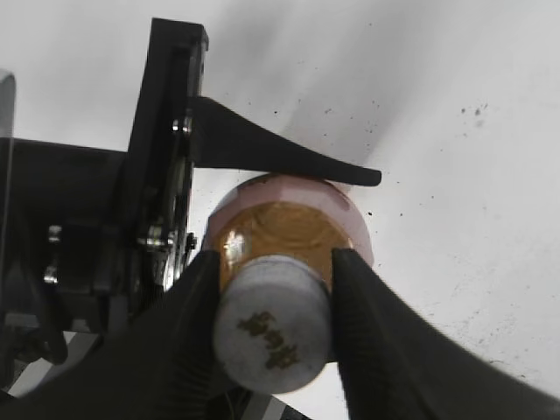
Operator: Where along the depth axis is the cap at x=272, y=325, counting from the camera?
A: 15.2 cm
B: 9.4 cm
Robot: B
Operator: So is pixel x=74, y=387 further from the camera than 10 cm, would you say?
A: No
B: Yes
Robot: A
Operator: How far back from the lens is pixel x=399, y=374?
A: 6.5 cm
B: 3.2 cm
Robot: A
